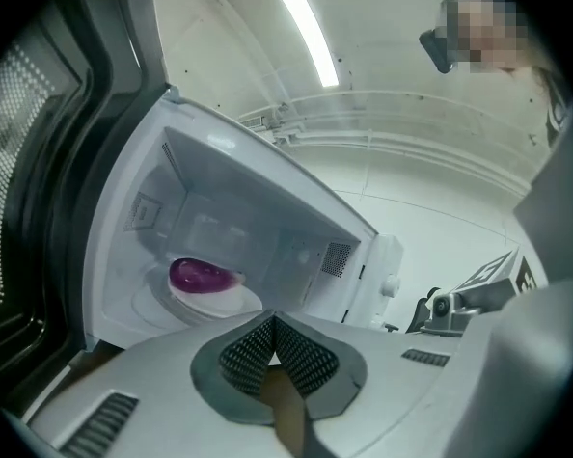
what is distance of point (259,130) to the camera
2.441 m
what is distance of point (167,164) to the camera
0.128 m
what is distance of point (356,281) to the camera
0.218 m
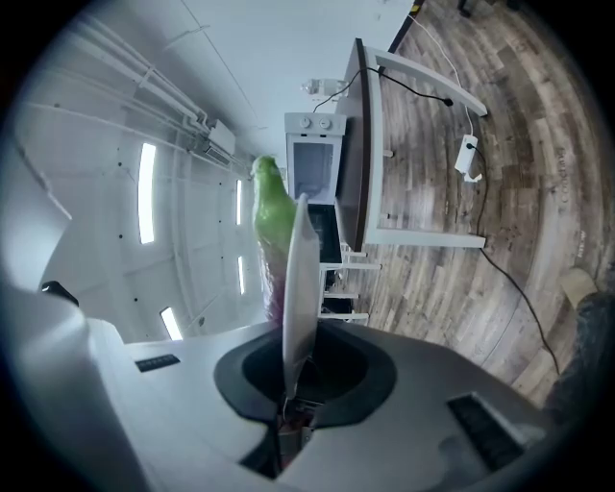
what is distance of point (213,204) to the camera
3.306 m
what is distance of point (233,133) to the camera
2.901 m
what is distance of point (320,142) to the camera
0.540 m
